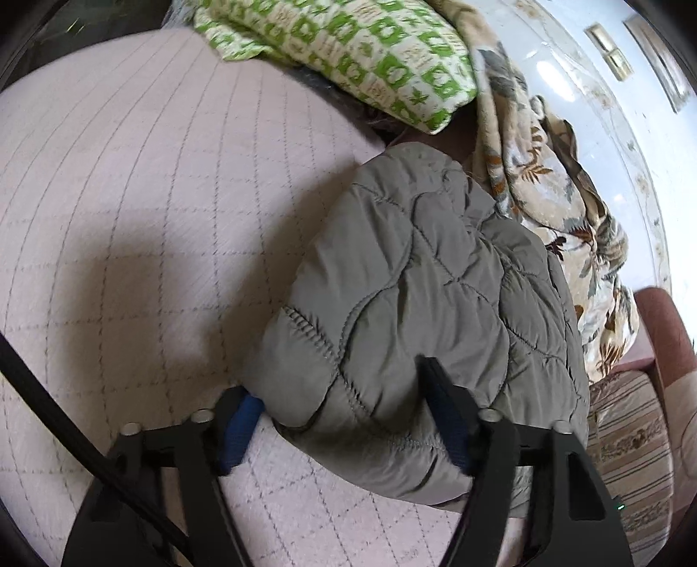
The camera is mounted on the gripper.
the point at (387,449) distance from lens: 9.0 cm
distance camera to the point at (300,328): 9.9 cm
the point at (258,124) depth value: 23.3 cm
far object the point at (315,326) vs the point at (475,280): the point at (475,280)
depth at the point at (539,351): 14.8 cm
point-to-point distance the point at (387,449)–the point at (258,124): 29.7 cm
the point at (475,280) to the point at (315,326) straight line: 11.5 cm
